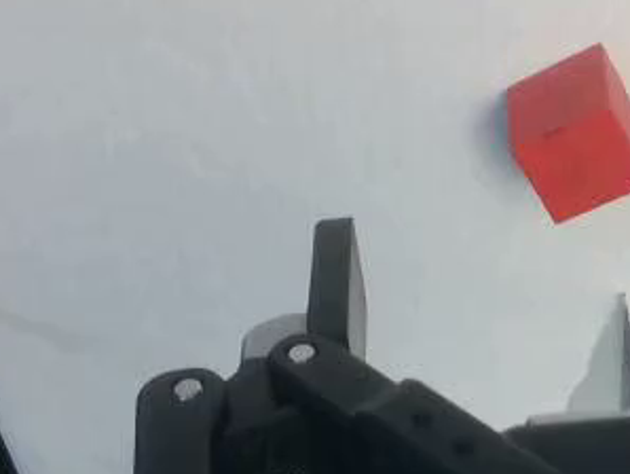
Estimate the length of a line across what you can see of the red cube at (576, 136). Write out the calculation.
Real size: about 6.8 cm
Edge pixels: (543, 70), (608, 200)
Apparent size = sqrt((608 - 543)^2 + (200 - 70)^2) = 145 px
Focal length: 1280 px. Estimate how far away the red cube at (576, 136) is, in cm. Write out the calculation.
Distance = focal length * real size / apparent size = 1280 * 6.8 / 145 = 60.0 cm
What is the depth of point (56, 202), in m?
0.667
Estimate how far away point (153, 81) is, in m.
0.613
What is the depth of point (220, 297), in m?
0.709
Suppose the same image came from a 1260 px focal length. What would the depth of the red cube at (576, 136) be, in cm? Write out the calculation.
Distance = focal length * real size / apparent size = 1260 * 6.8 / 145 = 59.1 cm
